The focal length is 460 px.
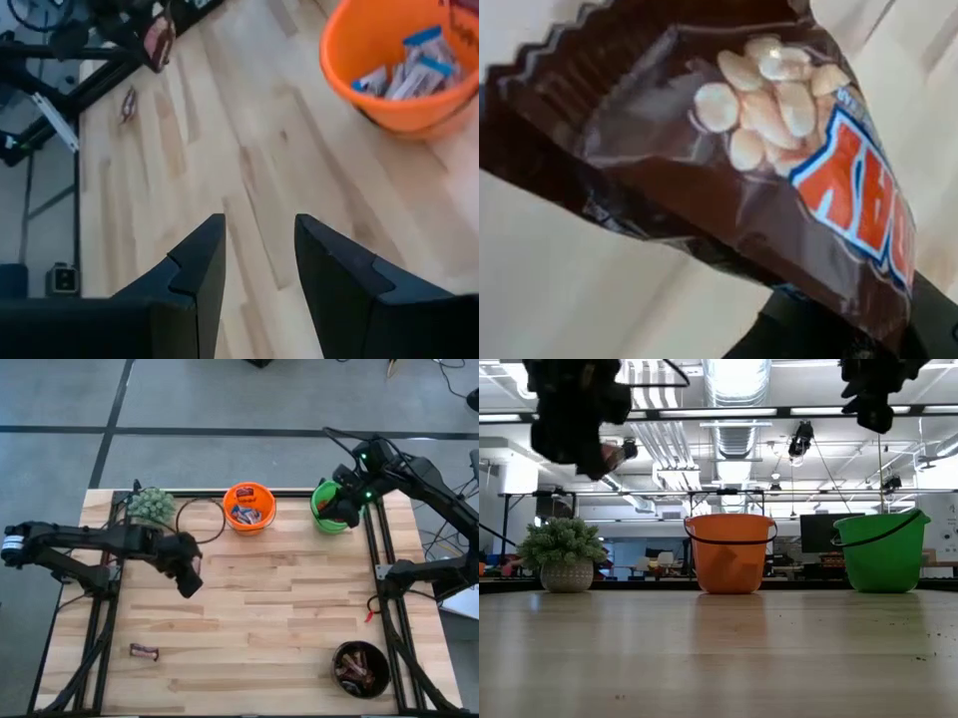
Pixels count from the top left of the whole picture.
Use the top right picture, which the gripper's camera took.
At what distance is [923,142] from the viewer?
26.3 centimetres

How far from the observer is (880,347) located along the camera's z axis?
2.76 inches

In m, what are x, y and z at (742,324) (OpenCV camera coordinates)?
(0.013, 0.078, 0.248)

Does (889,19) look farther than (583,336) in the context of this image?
Yes

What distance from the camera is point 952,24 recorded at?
0.875 feet

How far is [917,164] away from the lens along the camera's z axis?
0.262m

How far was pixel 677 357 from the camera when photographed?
0.799 ft

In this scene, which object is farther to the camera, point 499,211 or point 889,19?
point 889,19

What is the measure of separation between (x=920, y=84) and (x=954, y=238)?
0.319 feet

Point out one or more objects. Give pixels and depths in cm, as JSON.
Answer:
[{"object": "dark brown candy", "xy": [733, 153], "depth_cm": 6.3}]

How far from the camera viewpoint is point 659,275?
0.799 ft

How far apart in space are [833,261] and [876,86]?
0.715ft

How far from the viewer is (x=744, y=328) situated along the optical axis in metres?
0.248

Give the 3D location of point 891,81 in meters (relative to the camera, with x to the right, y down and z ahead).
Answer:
(0.102, -0.058, 0.261)

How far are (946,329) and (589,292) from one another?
0.202 metres

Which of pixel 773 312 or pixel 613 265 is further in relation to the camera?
pixel 613 265

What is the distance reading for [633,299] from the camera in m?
0.242
